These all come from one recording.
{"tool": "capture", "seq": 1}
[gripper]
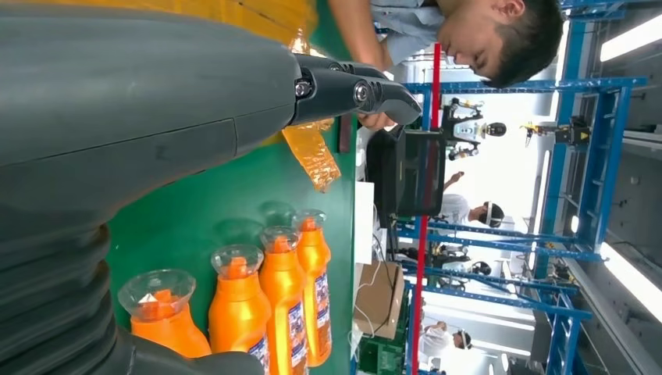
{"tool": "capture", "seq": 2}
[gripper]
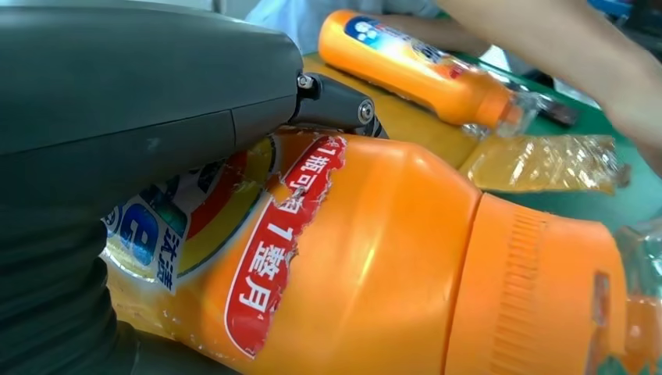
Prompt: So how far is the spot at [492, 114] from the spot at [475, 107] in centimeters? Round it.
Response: 2

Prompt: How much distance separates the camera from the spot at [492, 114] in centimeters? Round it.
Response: 34

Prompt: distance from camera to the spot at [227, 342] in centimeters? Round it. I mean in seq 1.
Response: 40

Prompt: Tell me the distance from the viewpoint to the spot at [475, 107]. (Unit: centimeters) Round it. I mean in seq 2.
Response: 34

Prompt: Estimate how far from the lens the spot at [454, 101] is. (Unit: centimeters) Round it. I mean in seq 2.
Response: 34

